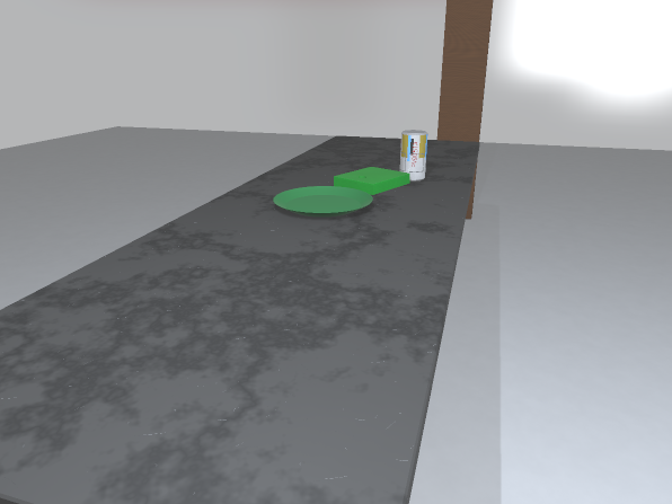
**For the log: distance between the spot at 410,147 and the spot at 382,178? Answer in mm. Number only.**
124

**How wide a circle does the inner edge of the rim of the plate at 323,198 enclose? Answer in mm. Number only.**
209

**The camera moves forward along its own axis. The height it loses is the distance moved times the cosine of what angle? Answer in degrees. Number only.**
68

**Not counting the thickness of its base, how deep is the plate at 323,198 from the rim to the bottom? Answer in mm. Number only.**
14

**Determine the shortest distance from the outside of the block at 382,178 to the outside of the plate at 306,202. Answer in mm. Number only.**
41

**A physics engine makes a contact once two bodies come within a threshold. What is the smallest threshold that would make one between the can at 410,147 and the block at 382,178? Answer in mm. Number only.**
13

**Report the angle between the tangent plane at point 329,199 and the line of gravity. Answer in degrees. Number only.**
88

